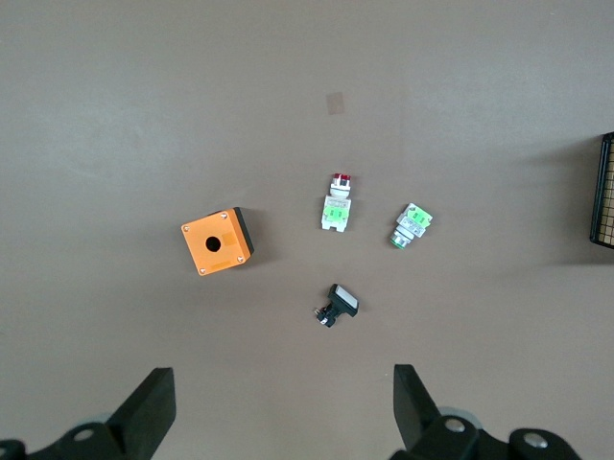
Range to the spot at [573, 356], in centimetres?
Approximately 58.8cm.
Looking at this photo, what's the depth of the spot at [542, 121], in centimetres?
52.4cm.
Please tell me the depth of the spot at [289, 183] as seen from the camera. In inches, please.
Depth: 22.1in.
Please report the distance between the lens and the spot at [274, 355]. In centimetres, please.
About 61.6cm.
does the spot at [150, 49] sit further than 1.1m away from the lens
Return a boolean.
False
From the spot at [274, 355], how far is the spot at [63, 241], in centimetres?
It's about 39.1cm.
